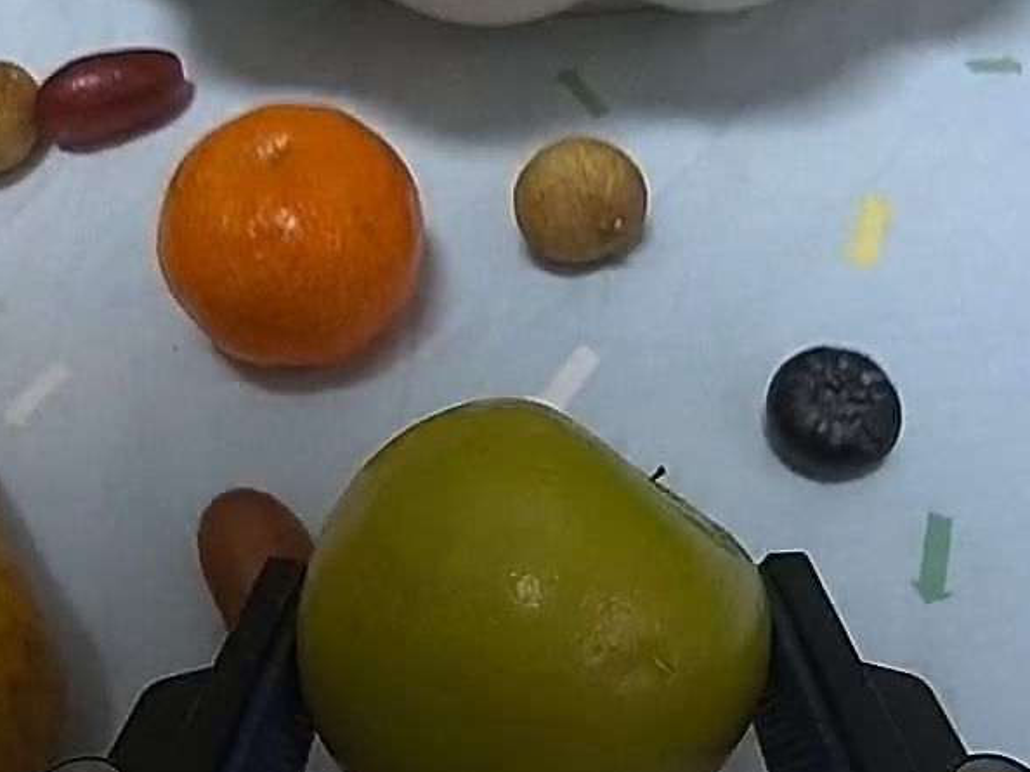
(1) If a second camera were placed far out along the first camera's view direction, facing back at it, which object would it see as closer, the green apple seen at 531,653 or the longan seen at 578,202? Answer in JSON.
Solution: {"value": "the longan"}
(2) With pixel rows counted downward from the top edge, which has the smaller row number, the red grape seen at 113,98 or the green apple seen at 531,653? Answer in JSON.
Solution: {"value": "the red grape"}
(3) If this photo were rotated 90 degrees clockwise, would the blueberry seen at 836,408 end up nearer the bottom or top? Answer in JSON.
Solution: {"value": "bottom"}
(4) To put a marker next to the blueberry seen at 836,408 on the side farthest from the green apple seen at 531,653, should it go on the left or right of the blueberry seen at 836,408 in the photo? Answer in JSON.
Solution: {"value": "right"}
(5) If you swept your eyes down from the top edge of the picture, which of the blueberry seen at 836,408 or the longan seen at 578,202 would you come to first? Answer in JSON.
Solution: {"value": "the longan"}
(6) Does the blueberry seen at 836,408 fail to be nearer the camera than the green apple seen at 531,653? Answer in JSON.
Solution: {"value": "yes"}
